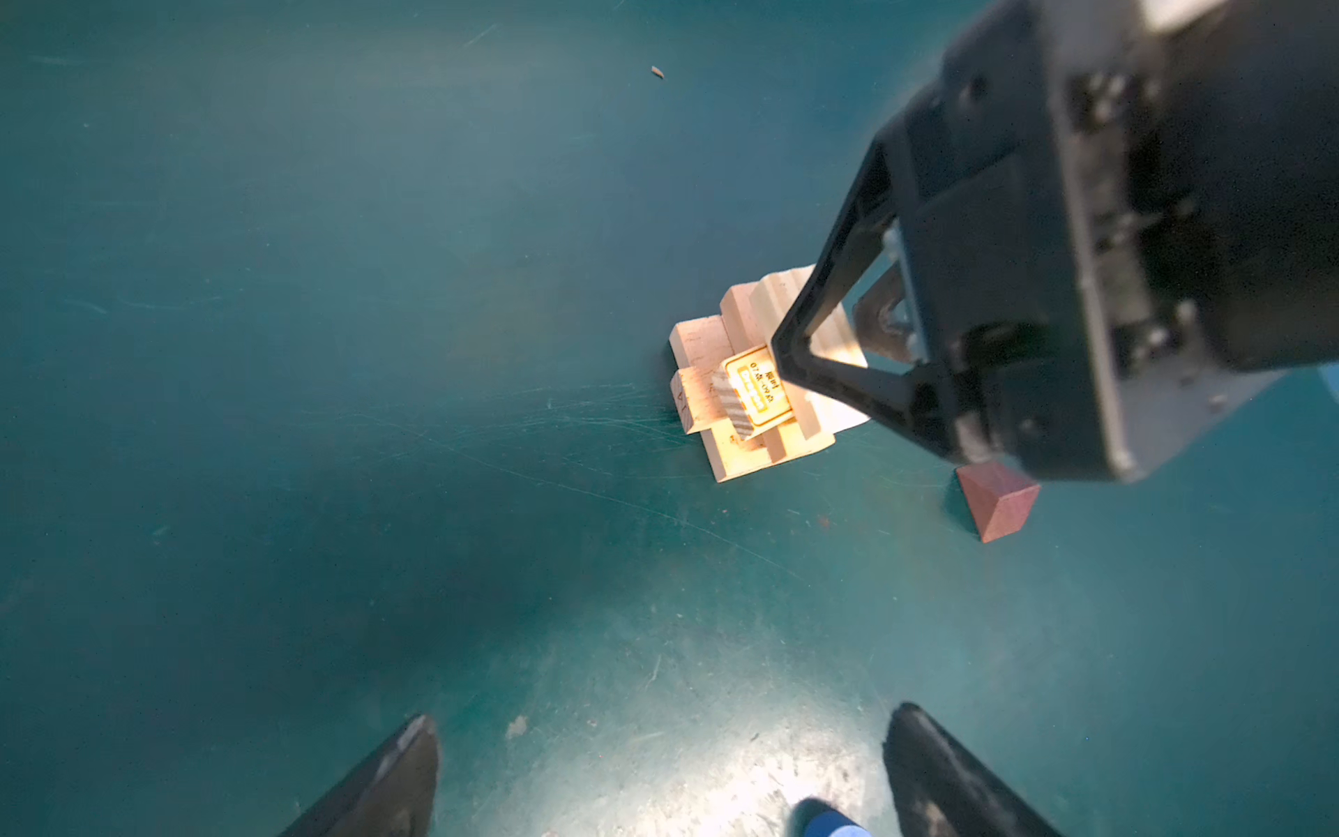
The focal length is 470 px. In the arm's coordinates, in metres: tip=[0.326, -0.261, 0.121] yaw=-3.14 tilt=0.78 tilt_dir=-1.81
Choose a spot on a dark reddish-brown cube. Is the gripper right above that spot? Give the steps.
Dark reddish-brown cube: at (1001, 492)
Spot straight below the gripper: (594, 673)
Gap right in the image: about 0.205 m
Gap up in the image: about 0.077 m
Image right, in the arm's axes = (cos(yaw), sin(yaw)) = (cos(-3.14), sin(-3.14)) = (-1.000, -0.002)
Image up, in the arm's axes = (-sin(yaw), cos(yaw)) = (0.002, -1.000)
Move = gap right * image right + gap up * image up = 0.205 * (-1.000, -0.002) + 0.077 * (0.002, -1.000) = (-0.205, -0.077) m
Goal = tip + move = (0.326, -0.261) + (-0.205, -0.077) = (0.121, -0.338) m
Distance to move = sqrt((-0.205)^2 + (-0.077)^2) = 0.219 m
Lined up (within 0.02 m)? 0.219 >= 0.02, so no
